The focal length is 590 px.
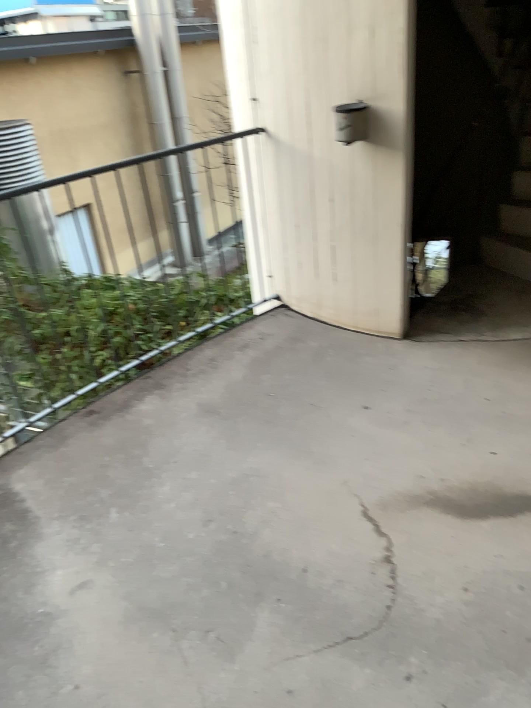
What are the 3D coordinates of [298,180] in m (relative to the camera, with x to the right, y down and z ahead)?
(0.18, -0.86, 3.05)

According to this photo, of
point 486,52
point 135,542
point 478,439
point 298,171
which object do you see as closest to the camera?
point 135,542

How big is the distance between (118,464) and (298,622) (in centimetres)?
102

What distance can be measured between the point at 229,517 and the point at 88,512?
0.52m

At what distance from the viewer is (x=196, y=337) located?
3.27m

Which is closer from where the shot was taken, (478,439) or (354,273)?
(478,439)

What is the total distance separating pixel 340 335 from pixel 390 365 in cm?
41

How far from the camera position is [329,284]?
3.20m

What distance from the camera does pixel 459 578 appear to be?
68.6 inches

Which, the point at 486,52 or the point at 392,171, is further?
the point at 486,52

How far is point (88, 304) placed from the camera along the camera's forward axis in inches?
112

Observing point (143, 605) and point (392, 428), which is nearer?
point (143, 605)

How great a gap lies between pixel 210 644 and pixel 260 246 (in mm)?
2357

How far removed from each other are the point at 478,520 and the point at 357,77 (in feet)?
6.26

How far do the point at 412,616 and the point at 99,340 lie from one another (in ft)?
6.24

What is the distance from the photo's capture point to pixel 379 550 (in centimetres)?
186

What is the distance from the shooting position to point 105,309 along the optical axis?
290cm

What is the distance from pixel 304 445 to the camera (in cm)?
237

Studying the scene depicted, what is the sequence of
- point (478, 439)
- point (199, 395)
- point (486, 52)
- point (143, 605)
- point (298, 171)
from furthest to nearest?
1. point (486, 52)
2. point (298, 171)
3. point (199, 395)
4. point (478, 439)
5. point (143, 605)

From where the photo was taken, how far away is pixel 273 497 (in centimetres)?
212

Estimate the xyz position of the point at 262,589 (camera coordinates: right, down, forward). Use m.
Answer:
(0.00, 0.73, 1.77)

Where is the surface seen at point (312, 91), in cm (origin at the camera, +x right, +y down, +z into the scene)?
(23, -119, 276)

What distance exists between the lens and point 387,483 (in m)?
2.13
